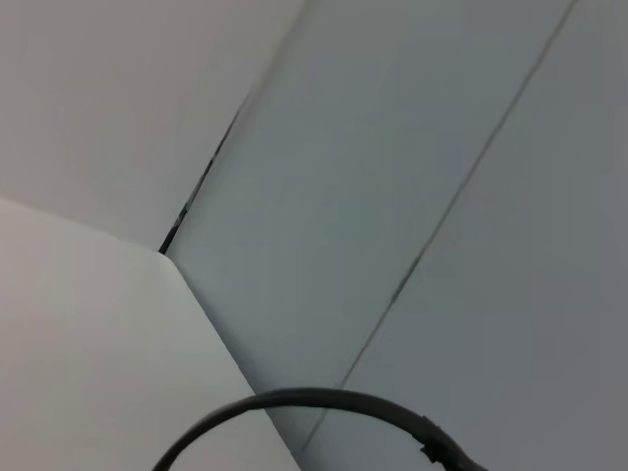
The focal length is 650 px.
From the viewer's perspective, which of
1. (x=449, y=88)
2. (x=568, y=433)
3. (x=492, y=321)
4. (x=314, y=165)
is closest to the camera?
(x=568, y=433)

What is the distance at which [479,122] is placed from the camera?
542 mm

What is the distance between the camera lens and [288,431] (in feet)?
2.00

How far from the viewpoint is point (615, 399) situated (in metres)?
0.40

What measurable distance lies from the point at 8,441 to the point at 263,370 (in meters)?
0.29

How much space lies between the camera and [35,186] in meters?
0.76

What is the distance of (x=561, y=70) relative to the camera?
0.49m

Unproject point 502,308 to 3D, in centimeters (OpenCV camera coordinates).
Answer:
(13.8, 5.4, 47.8)

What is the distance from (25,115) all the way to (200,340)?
312mm

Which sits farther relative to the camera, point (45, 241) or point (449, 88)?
point (45, 241)

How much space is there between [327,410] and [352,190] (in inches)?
8.26

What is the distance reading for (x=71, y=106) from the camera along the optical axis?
741mm

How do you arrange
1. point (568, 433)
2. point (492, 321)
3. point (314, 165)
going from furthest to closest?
1. point (314, 165)
2. point (492, 321)
3. point (568, 433)

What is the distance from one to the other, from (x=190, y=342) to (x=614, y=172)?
42.6cm

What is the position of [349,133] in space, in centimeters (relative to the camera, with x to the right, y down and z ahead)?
(3.6, -10.6, 67.0)

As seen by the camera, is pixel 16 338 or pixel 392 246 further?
pixel 392 246

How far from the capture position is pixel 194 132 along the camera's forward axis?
818mm

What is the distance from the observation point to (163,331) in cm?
65.4

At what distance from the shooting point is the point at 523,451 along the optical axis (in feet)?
1.41

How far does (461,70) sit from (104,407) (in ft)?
1.32

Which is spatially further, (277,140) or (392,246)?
(277,140)

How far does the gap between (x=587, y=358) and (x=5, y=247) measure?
1.710 feet

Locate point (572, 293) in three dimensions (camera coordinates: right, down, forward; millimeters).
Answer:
(174, 39, 438)
